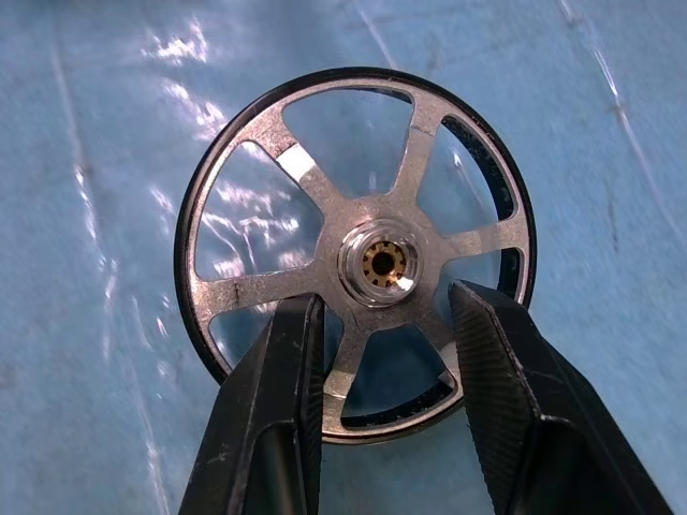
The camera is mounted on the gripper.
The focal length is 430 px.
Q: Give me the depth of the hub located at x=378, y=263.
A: Maybe 0.095 m.
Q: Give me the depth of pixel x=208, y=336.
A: Maybe 0.091 m.
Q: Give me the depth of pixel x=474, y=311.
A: Maybe 0.082 m.
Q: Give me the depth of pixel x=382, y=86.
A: Maybe 0.098 m.
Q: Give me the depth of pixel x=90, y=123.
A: Maybe 0.130 m.
